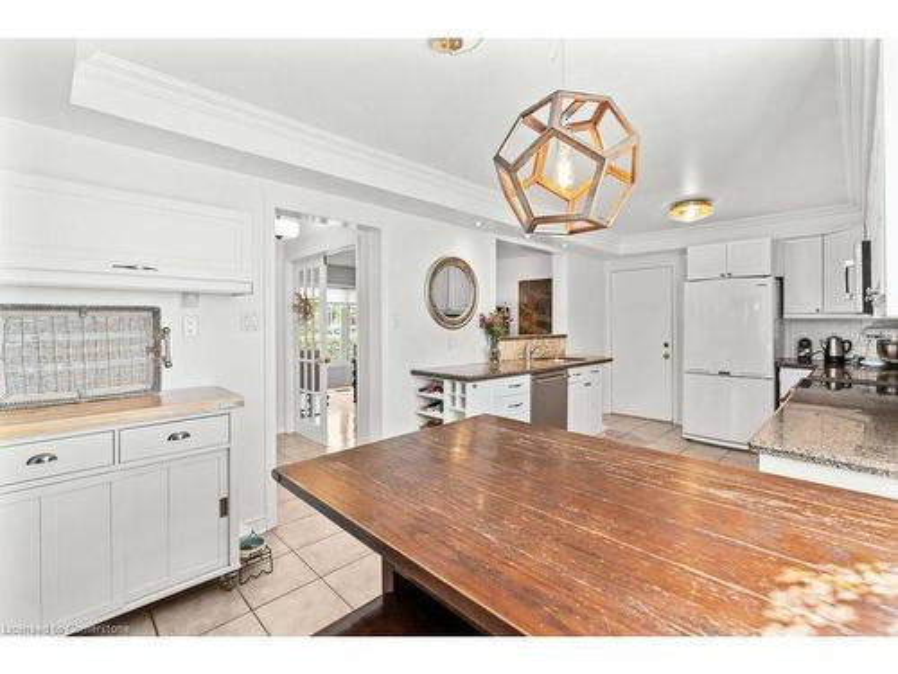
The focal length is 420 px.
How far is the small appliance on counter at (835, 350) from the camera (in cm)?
395.5
